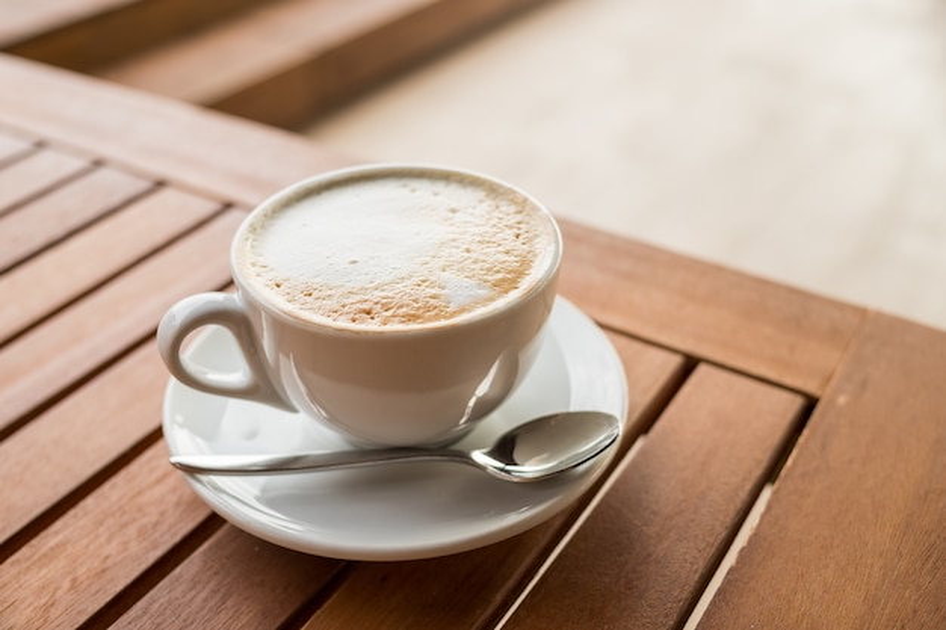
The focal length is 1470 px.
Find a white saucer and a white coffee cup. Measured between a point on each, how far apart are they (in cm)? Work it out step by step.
White saucer: pixel (395, 488), depth ≈ 46.0 cm
White coffee cup: pixel (381, 301), depth ≈ 44.7 cm
Gap in the image plane ≈ 5.9 cm
Depth gap = 46.0 − 44.7 = 1.3 cm
Total distance = √(gap in the image plane² + depth gap²) = √(5.9² + 1.3²) = 6.0 cm
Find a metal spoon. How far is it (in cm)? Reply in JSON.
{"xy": [497, 460], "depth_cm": 46.2}
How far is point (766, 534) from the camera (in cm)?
45.8
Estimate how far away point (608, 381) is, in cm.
49.7
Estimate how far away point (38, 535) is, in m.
0.459
